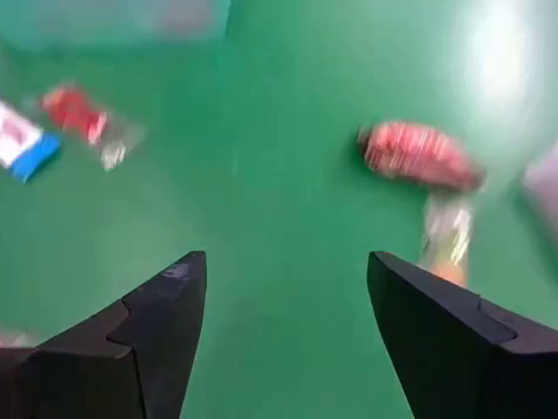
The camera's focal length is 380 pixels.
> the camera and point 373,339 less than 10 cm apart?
no
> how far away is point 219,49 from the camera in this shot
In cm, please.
30.5
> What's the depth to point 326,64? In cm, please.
31.8
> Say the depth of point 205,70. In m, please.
0.295
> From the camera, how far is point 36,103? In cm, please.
26.0
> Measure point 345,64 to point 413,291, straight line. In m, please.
0.276
